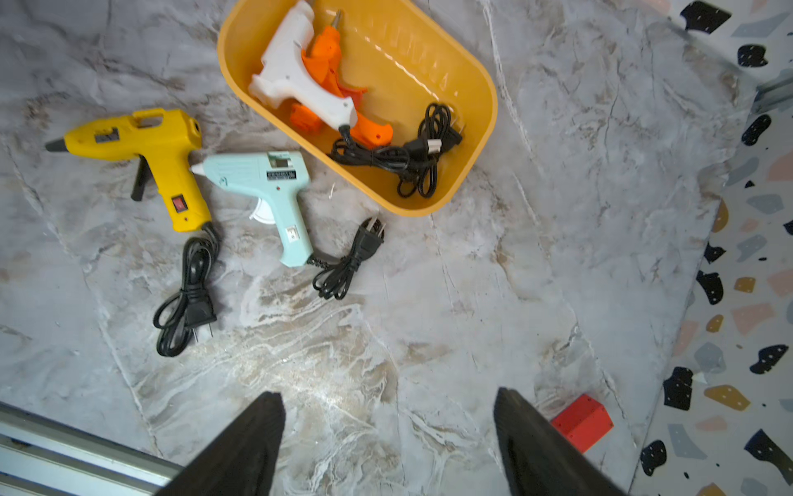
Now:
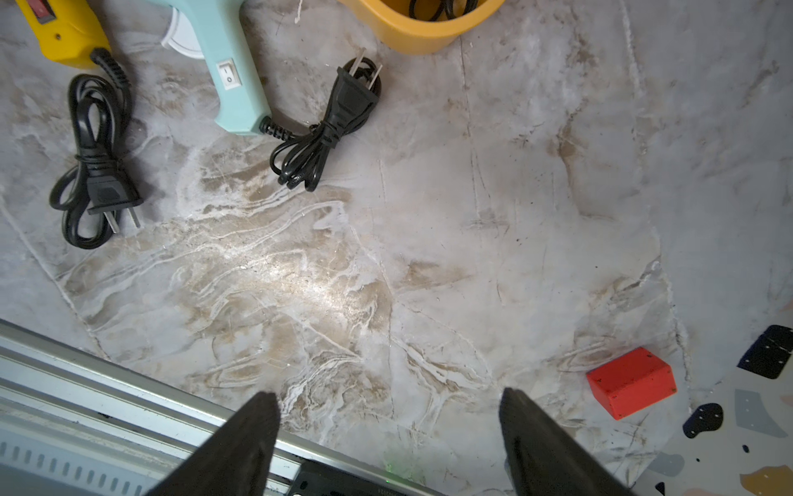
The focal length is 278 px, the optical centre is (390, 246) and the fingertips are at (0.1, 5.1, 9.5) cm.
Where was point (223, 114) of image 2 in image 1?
[286, 257]
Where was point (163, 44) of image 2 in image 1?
[245, 214]
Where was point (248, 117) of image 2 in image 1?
[302, 257]
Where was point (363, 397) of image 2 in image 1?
[378, 466]
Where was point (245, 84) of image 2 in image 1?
[301, 237]
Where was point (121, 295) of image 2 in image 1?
[184, 394]
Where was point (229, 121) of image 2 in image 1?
[290, 261]
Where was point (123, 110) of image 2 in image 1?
[214, 256]
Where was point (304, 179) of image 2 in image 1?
[336, 292]
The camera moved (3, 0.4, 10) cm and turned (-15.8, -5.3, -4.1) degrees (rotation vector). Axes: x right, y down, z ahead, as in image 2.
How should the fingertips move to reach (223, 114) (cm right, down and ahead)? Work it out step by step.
In image 1: (286, 257)
Lens distortion: small
Corrected for the turn = (286, 257) rotated by (15.8, 5.3, 4.1) degrees = (314, 173)
Shift in x = 314 - 223 = 91 px
Pixels from centre = 314 - 390 = -76 px
Depth = (focal length × move right - pixels from centre × move ahead) / shift = (278 × 3 - (-76) × 10) / 91 = (834 - (-760)) / 91 = 1594 / 91 = 17.5 cm
Right of the camera ≈ -10.5 cm
Down from the camera ≈ -7.8 cm
From the fingertips = (right, down, depth) - fingertips = (-10.5, -7.8, 17.5) - (0.1, 5.1, 9.5) = (-10.6, -12.9, 8.0) cm
Is that point where the fingertips would close? no
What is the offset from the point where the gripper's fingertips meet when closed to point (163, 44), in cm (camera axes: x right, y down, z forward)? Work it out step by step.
In image 1: (245, 214)
Lens distortion: small
Corrected for the turn = (245, 214) rotated by (15.8, 5.3, 4.1) degrees = (272, 125)
Shift in x = 272 - 163 = 109 px
Pixels from centre = 272 - 390 = -118 px
Depth = (focal length × move right - pixels from centre × move ahead) / shift = (278 × 3 - (-118) × 10) / 109 = (834 - (-1180)) / 109 = 2014 / 109 = 18.5 cm
Right of the camera ≈ -15.2 cm
Down from the camera ≈ -12.7 cm
From the fingertips = (right, down, depth) - fingertips = (-15.2, -12.7, 18.5) - (0.1, 5.1, 9.5) = (-15.3, -17.8, 9.0) cm
Is that point where the fingertips would close? no
